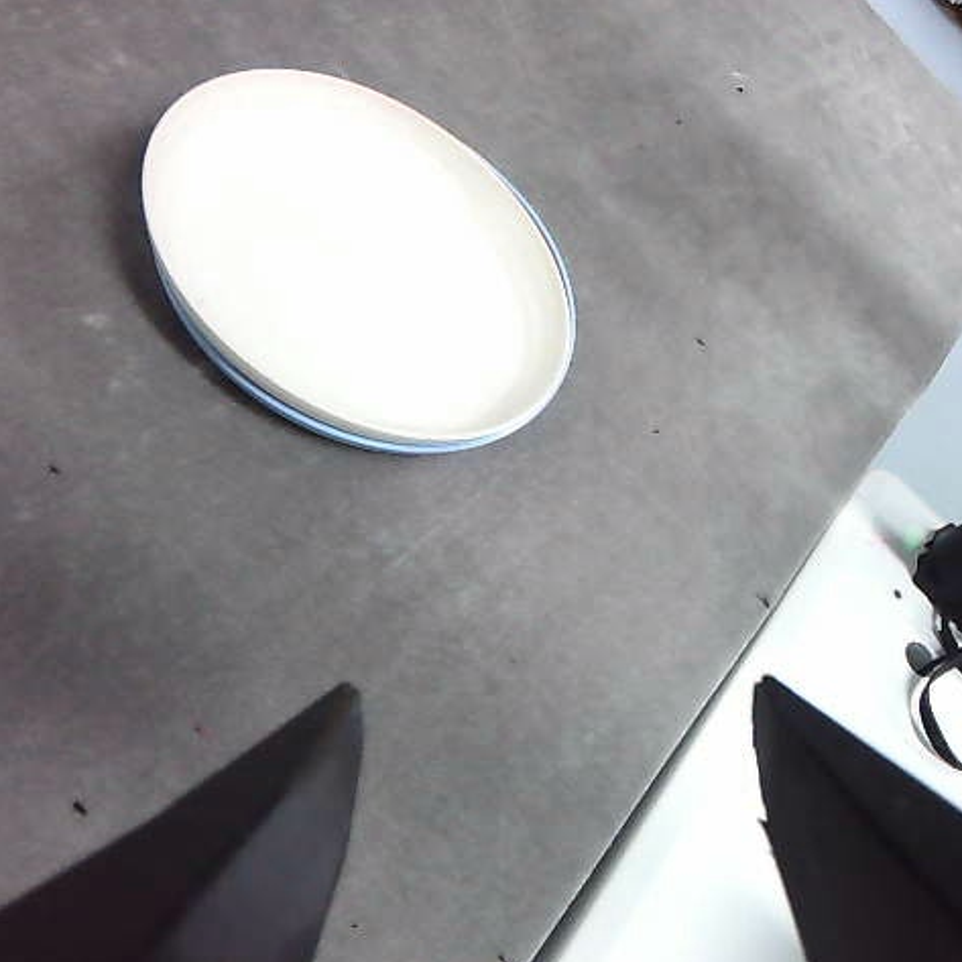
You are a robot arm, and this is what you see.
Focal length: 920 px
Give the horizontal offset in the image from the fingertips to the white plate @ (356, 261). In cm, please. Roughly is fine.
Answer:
About 10 cm to the left.
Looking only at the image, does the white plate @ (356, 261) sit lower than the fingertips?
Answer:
No.
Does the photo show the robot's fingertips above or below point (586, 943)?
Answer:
In the photo, the robot's fingertips are above point (586, 943).
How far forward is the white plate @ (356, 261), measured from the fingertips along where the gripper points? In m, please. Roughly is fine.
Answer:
Close to 0.35 m.
